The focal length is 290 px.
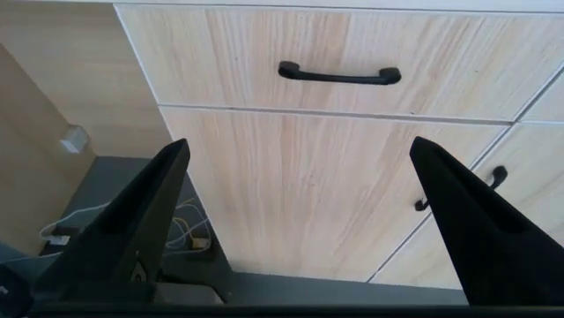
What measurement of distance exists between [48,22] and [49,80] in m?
0.258

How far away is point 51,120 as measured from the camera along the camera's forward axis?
3.641ft

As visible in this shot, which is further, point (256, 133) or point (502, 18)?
point (256, 133)

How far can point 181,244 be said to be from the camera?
3.719 ft

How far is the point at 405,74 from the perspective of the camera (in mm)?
330

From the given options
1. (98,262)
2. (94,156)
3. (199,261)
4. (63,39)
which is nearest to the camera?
(98,262)

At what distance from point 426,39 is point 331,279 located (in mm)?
988

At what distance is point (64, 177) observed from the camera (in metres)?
1.185

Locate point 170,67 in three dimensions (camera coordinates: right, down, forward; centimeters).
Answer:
(-12.7, -10.5, 32.5)

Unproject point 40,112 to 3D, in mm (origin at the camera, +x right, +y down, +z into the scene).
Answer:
(-896, -178, 1060)

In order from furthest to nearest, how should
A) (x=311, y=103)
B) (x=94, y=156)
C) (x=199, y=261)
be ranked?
(x=94, y=156)
(x=199, y=261)
(x=311, y=103)

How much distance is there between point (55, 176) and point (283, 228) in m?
1.000

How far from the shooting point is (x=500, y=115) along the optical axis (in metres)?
0.386

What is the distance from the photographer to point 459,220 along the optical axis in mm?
92

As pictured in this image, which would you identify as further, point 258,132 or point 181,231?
point 181,231

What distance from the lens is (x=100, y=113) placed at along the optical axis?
1141mm

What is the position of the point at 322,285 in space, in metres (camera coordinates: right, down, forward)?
(0.146, 0.449, 1.036)

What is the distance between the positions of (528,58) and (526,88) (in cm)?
5.0

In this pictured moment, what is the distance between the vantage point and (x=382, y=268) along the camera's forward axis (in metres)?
0.947

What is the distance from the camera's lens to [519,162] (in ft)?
1.582

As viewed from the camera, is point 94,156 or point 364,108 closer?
point 364,108

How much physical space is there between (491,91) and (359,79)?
0.572 ft

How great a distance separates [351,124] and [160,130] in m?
1.007
